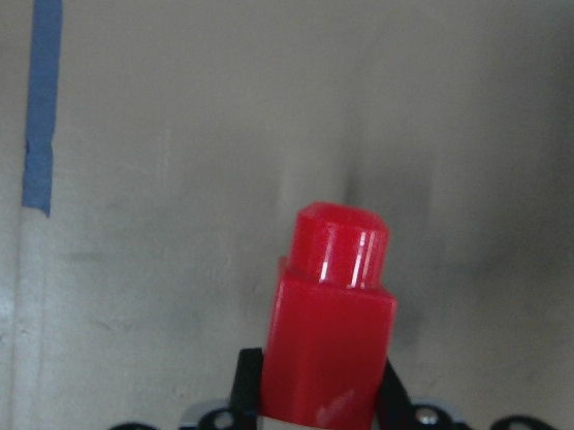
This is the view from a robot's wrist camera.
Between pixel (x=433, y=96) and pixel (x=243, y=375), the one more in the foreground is pixel (x=243, y=375).
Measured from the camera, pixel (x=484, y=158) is 6.9 inches away.
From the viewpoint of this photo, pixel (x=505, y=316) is 7.2 inches away.
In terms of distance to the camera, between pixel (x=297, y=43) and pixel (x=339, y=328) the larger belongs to pixel (x=297, y=43).
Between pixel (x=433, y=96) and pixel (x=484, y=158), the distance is 1.2 inches.
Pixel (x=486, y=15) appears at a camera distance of 6.7 inches.
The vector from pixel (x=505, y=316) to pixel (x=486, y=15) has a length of 4.4 inches.
